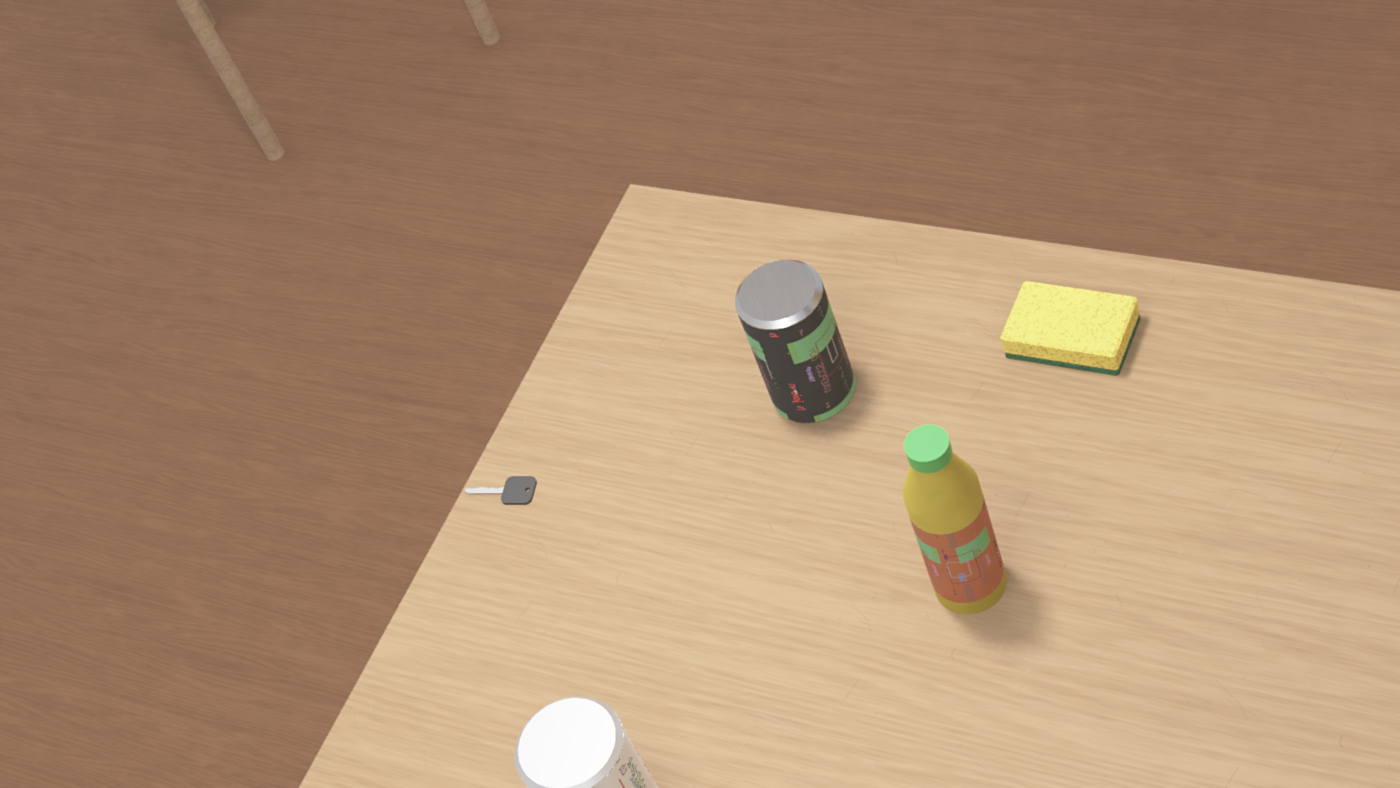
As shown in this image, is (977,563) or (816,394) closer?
(977,563)

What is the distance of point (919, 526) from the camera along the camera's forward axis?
1539 millimetres

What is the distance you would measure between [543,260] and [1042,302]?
161.8 cm

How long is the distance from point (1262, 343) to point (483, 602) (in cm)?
60.7

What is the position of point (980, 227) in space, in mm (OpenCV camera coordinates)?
(376, -223, 3092)

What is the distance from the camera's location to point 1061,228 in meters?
3.053

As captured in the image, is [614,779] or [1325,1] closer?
[614,779]

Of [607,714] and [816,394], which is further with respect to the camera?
[816,394]

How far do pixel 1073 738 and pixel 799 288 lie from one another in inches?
14.97

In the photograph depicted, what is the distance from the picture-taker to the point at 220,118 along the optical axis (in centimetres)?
366.1

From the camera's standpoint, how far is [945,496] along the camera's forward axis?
4.962 feet

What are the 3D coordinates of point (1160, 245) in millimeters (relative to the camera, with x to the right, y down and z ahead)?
(597, -193, 2991)

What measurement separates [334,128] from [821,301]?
2.040 m

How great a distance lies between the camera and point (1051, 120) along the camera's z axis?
317.9 cm

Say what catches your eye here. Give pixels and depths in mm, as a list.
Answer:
- key [512,490]: 1785 mm
- sponge [1071,328]: 1709 mm

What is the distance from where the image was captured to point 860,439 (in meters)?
1.729

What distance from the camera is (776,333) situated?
1665mm

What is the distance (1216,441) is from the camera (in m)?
1.644
